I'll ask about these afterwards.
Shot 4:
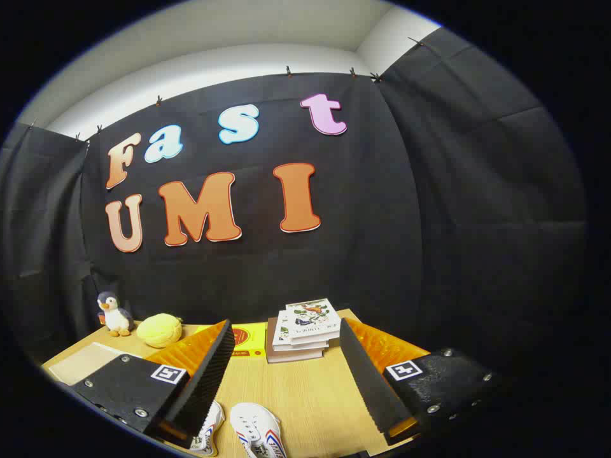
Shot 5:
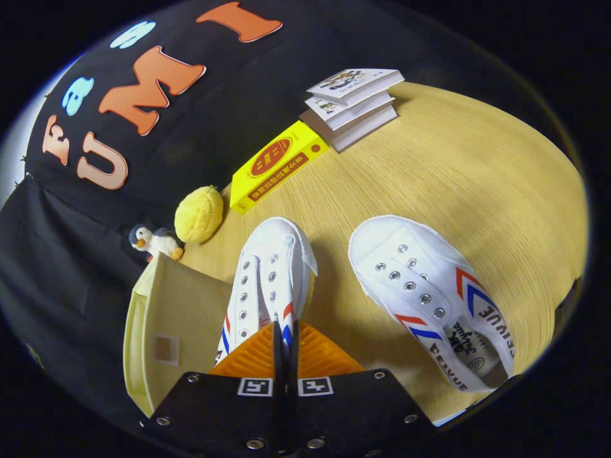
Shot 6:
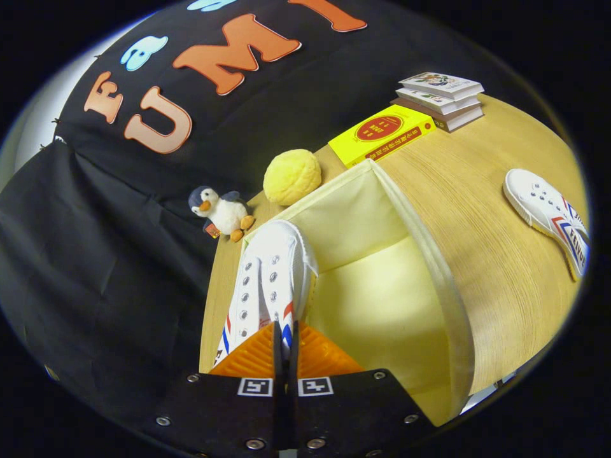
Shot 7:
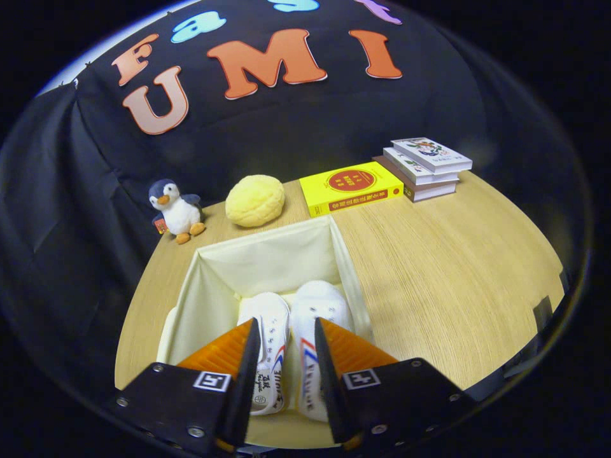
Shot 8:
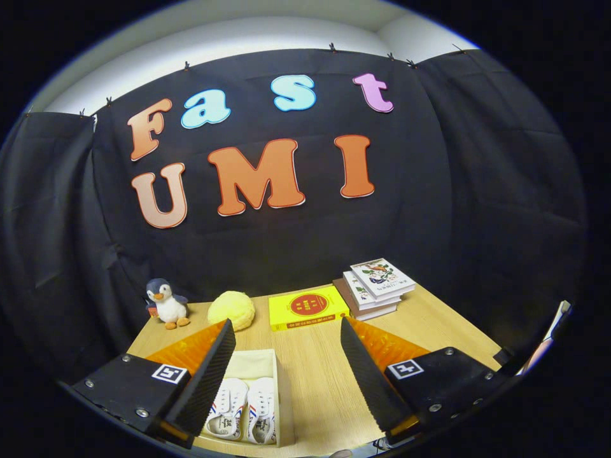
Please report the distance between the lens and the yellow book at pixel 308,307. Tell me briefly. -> The depth is 26 in.
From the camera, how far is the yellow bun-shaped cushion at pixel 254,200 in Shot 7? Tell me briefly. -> It's 20 in away.
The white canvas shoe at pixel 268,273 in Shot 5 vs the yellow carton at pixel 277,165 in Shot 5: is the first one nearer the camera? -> yes
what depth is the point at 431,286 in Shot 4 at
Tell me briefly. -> Approximately 34 in.
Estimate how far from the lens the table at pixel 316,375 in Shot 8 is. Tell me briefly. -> The table at pixel 316,375 in Shot 8 sits about 16 in away.
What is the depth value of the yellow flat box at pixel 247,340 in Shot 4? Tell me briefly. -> 21 in or so.
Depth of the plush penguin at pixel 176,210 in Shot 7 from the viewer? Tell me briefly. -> That's 22 in.
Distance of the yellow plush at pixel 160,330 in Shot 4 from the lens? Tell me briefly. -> 19 in.
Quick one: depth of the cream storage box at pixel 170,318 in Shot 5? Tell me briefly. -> Roughly 6 in from the viewpoint.
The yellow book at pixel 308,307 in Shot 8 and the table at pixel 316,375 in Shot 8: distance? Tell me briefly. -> Close to 11 in.
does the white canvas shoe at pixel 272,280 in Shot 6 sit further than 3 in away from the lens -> yes
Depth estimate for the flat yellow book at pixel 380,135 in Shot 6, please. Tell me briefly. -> It's about 18 in away.
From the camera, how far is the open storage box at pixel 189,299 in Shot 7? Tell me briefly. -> It's roughly 8 in from the lens.
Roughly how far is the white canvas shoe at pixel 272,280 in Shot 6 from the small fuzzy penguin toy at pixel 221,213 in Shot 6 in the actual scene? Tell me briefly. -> My estimate is 20 in.
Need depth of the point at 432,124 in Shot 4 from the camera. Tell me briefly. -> About 31 in from the camera.
